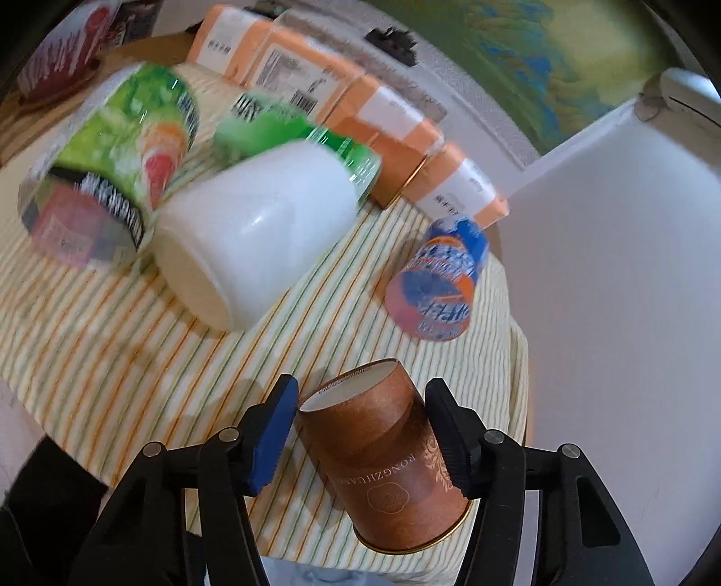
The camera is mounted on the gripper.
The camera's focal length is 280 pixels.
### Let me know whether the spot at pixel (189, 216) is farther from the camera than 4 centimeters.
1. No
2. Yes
2

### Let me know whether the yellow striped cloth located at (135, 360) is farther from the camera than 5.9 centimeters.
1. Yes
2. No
1

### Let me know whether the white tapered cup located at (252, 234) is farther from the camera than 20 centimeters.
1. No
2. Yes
1

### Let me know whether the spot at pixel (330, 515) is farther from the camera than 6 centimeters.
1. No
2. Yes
2

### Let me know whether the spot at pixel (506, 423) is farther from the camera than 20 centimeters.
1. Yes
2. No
1

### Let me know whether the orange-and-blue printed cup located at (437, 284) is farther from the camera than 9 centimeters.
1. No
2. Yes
2

